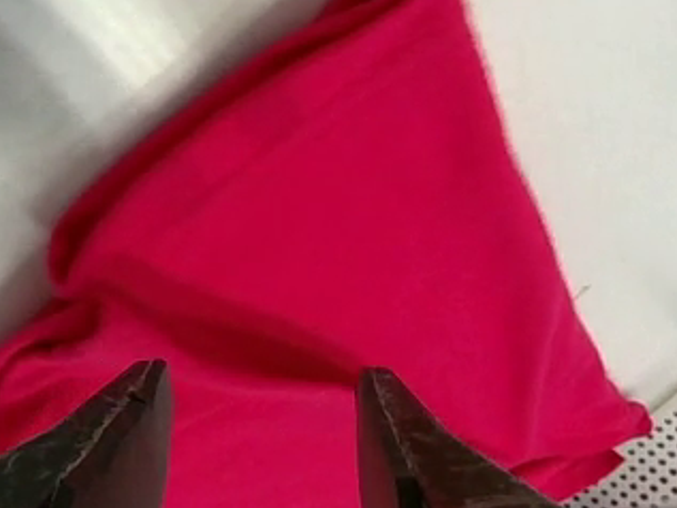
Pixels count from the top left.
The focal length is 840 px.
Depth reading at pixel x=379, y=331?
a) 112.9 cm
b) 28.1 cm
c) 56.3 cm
b
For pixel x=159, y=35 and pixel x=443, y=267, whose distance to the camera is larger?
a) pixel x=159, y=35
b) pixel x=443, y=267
b
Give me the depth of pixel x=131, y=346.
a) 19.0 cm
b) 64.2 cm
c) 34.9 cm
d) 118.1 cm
a
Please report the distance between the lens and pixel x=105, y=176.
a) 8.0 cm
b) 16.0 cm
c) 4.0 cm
b
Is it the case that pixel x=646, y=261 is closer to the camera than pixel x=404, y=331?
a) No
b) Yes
a
